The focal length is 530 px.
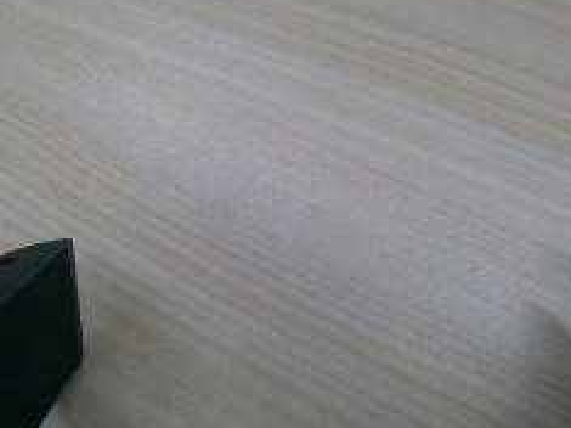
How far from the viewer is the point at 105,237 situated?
10.9cm

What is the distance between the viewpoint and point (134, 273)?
10.6cm

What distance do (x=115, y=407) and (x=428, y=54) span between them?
0.107 metres

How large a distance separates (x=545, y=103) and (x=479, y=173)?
2.7 centimetres

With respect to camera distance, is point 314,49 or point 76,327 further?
point 314,49

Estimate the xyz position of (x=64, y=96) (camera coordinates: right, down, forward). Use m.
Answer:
(-0.053, -0.028, 0.125)

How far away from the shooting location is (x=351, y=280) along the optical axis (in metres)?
0.105

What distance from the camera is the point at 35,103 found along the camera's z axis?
4.87 inches

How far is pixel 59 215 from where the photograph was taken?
11.1 centimetres

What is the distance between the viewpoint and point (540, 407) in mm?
95

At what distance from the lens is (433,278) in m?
0.106

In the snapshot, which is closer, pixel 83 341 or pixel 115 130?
pixel 83 341

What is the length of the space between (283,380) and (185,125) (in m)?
0.061

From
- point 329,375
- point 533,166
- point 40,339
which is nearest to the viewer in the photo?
point 40,339

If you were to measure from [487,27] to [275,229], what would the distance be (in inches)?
3.11

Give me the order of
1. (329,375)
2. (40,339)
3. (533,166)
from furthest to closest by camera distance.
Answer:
(533,166)
(329,375)
(40,339)

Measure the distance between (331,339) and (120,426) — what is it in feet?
0.135

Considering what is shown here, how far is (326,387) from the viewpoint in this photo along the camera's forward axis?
96 millimetres

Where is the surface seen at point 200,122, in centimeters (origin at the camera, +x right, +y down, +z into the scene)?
(-2.0, -2.1, 12.2)

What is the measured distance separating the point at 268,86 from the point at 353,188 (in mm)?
34

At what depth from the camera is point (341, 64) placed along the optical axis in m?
0.130

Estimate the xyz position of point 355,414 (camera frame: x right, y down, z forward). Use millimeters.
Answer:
(13, 36, 94)
